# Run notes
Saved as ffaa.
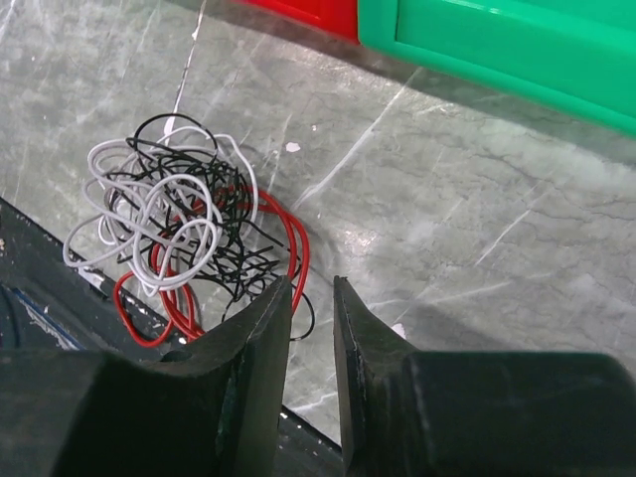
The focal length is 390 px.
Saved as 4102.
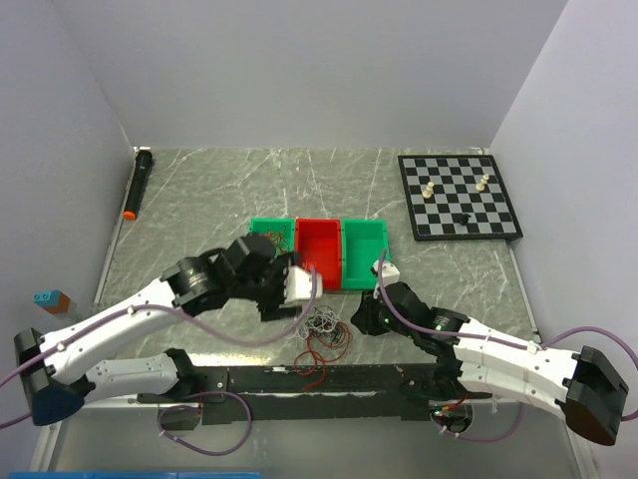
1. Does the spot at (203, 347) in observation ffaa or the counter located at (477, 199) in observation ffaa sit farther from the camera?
the counter located at (477, 199) in observation ffaa
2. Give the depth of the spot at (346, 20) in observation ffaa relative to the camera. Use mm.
146 mm
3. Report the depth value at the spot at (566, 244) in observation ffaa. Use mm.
154 mm
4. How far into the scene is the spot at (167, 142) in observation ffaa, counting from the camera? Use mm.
238 mm
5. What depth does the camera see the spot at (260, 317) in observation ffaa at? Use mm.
102 mm
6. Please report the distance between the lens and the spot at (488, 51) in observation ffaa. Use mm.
126 mm
